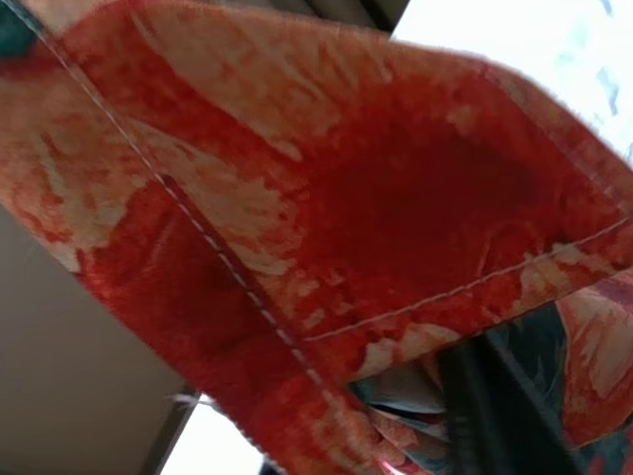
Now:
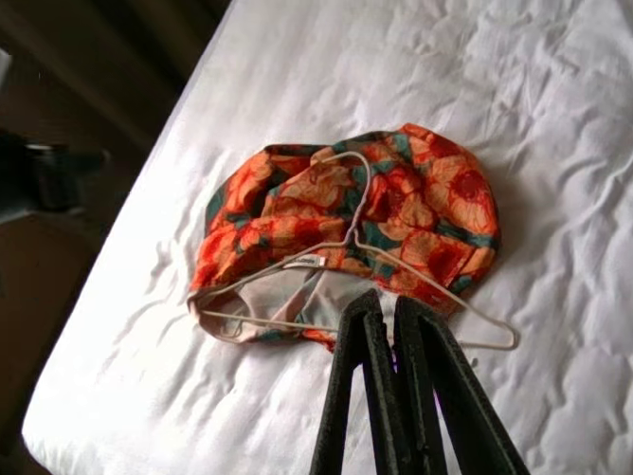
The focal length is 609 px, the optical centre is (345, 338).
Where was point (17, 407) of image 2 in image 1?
[156, 447]
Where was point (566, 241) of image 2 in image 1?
out of view
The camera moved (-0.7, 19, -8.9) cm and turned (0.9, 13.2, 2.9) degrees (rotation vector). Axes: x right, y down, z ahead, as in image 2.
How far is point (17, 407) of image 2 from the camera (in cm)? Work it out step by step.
Same point in image 1: (156, 447)
Lens distortion: small
Without the rotation = (156, 447) rotated by (-0.9, -13.2, -2.9) degrees = (-7, 483)
Shift in y = 483 - 407 = 76 px
Pixels from centre = 483 - 338 = 145 px
Depth = (focal length × move down - pixels from centre × move ahead) / shift = (609 × 19 - 145 × (-8.9)) / 76 = (11571 - (-1290.5)) / 76 = 12861.5 / 76 = 169.2 cm
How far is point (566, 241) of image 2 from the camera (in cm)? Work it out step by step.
Same point in image 1: out of view, so can't triangulate
Depth by eye ≈ 66.8 cm
